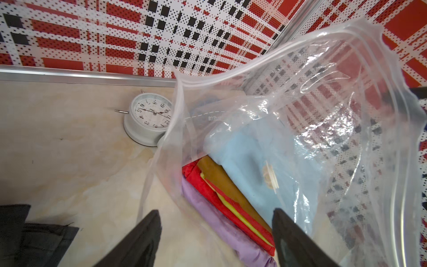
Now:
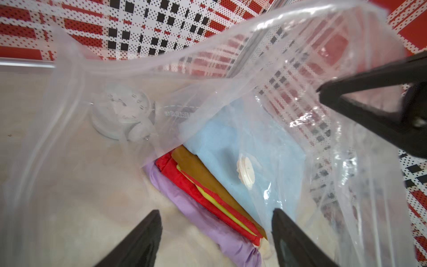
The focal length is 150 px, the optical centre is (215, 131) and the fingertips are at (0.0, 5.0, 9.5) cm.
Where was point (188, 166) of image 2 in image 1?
[212, 175]
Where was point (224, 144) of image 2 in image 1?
[247, 157]
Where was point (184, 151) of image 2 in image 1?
[209, 161]
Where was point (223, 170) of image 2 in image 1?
[246, 181]
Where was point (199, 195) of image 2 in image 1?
[220, 203]
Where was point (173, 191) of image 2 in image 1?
[196, 197]
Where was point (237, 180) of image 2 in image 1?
[259, 192]
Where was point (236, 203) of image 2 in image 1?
[256, 213]
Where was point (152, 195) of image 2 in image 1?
[176, 200]
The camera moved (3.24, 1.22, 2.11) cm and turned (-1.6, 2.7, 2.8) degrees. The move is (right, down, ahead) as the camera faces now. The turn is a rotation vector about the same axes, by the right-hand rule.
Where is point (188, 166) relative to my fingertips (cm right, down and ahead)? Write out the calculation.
In image 1: (212, 175)
Lens distortion: small
Without the rotation = (212, 175) rotated by (1.6, -2.7, -2.8) degrees = (207, 171)
Parallax in x = 207 - 188 = 19 px
Pixels from centre = 207 - 215 = -8 px
Depth = (focal length * move right - pixels from centre * move ahead) / parallax = (150 * 3.24 - (-8) * 2.11) / 19 = (486 - (-16.88)) / 19 = 502.88 / 19 = 26.5 cm
Right of the camera: about -4.8 cm
Down from the camera: about 5.6 cm
Offset = (right, down, depth) - fingertips = (-4.8, 5.6, 26.5) - (0.0, 5.0, 9.5) = (-4.8, 0.6, 17.0) cm
Between the fingers? no
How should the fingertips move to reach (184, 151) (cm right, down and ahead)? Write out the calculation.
In image 1: (209, 161)
Lens distortion: small
Without the rotation = (209, 161) rotated by (1.6, -2.7, -2.8) degrees = (203, 157)
Parallax in x = 203 - 184 = 19 px
Pixels from centre = 203 - 215 = -12 px
Depth = (focal length * move right - pixels from centre * move ahead) / parallax = (150 * 3.24 - (-12) * 2.11) / 19 = (486 - (-25.32)) / 19 = 511.32 / 19 = 26.9 cm
Right of the camera: about -5.7 cm
Down from the camera: about 3.3 cm
Offset = (right, down, depth) - fingertips = (-5.7, 3.3, 26.9) - (0.0, 5.0, 9.5) = (-5.7, -1.7, 17.4) cm
Between the fingers? no
